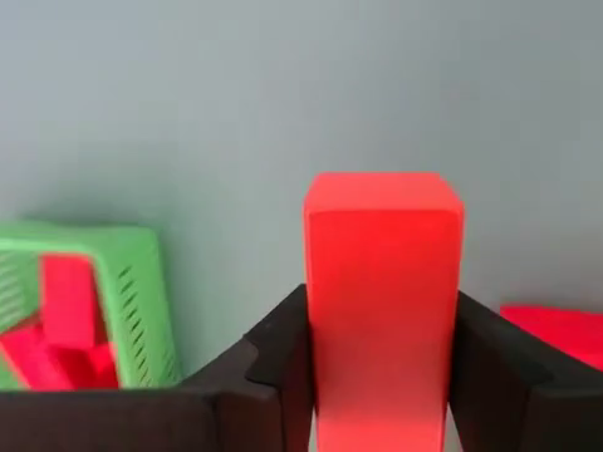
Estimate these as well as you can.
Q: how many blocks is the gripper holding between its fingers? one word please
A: one
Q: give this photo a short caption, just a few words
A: gripper holding a red block
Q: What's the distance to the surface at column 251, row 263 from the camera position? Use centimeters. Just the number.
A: 21.3
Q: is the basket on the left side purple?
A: no, the basket on the left is green.
